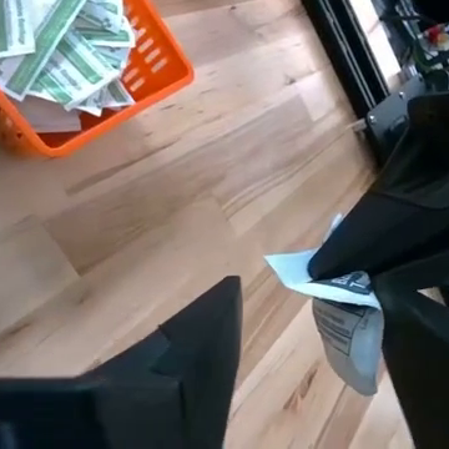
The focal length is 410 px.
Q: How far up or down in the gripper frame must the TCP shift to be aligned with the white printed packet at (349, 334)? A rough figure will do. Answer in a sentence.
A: Offset is 9 mm down.
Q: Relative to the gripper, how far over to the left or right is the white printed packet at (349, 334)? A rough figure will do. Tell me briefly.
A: About 10 mm right, I think.
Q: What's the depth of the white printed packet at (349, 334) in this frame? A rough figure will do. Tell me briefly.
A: 109 mm or so.
